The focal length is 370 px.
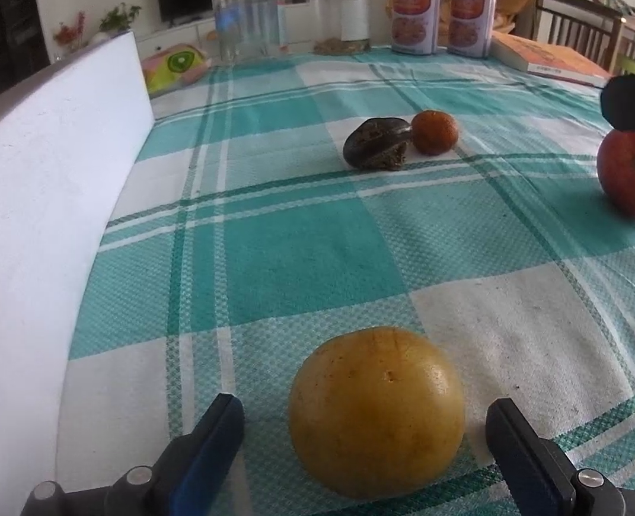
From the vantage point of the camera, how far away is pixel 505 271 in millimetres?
149

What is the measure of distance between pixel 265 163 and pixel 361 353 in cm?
17.1

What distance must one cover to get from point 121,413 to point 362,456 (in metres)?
0.097

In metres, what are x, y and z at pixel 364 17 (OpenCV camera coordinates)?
(0.050, -0.319, 0.404)

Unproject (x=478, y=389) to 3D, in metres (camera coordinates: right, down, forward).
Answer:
(0.055, 0.044, 0.111)

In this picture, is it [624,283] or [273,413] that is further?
[624,283]

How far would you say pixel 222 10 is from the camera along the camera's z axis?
367 mm

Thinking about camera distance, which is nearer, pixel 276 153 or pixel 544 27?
pixel 276 153

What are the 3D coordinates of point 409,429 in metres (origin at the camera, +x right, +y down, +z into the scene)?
(0.020, 0.038, 0.073)

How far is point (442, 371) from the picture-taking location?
83 mm

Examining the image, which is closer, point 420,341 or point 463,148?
point 420,341

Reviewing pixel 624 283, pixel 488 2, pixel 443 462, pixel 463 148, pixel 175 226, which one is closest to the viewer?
pixel 443 462

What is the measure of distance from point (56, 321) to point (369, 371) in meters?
0.141

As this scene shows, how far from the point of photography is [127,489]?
0.198 feet

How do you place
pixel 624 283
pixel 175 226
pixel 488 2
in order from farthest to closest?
pixel 488 2 → pixel 175 226 → pixel 624 283

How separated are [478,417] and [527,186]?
0.154 m

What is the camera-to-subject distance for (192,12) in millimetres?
2120

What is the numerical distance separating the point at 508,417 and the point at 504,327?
0.050 m

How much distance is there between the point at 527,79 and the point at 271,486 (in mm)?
489

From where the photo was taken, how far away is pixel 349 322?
0.137 m

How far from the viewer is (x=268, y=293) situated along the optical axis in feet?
0.493

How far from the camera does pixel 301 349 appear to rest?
130 mm

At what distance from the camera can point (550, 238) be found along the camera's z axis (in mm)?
161
